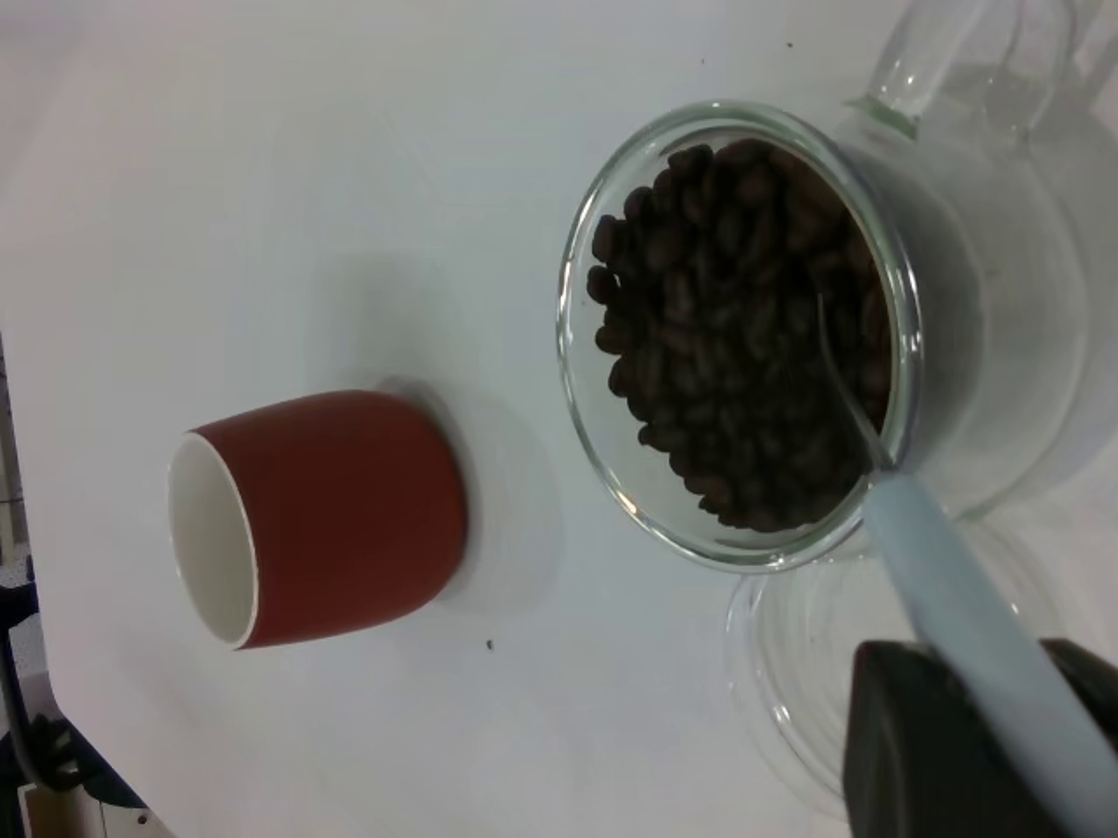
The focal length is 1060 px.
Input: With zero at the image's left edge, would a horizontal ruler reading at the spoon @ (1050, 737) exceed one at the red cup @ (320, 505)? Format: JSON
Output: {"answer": "yes"}
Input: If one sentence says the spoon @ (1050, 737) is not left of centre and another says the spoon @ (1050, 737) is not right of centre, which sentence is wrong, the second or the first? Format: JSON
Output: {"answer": "the second"}
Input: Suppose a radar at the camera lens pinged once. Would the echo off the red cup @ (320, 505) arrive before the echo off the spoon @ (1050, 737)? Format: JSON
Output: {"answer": "no"}
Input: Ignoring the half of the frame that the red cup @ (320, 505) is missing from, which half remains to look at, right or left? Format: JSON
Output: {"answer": "left"}
